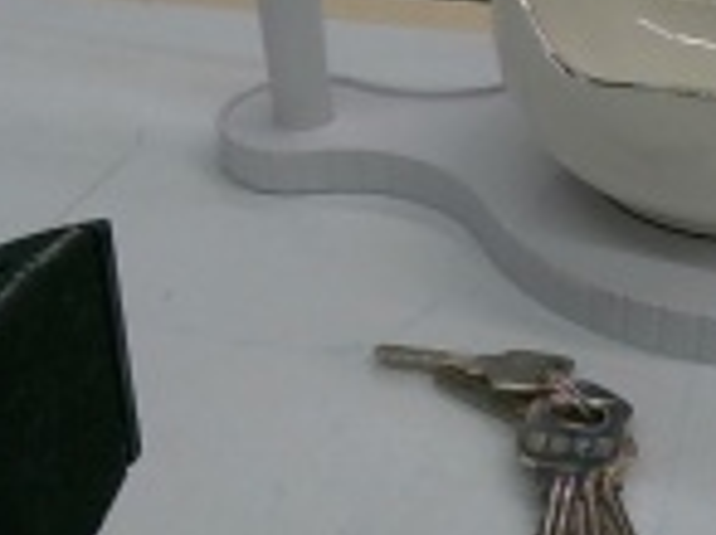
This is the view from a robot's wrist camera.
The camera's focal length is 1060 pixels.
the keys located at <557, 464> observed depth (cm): 23
